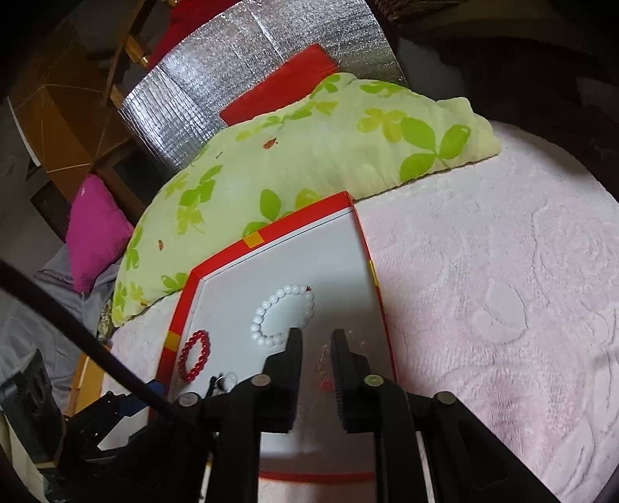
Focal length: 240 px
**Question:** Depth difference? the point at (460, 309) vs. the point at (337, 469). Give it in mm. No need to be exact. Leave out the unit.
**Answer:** 36

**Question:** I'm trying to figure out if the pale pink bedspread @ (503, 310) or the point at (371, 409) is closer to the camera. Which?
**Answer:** point at (371, 409)

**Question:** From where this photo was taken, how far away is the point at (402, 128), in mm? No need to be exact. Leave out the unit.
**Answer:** 225

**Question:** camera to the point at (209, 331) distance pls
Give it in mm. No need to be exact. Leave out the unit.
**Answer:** 265

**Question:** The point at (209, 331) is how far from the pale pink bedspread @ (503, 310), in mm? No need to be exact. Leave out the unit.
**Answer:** 302

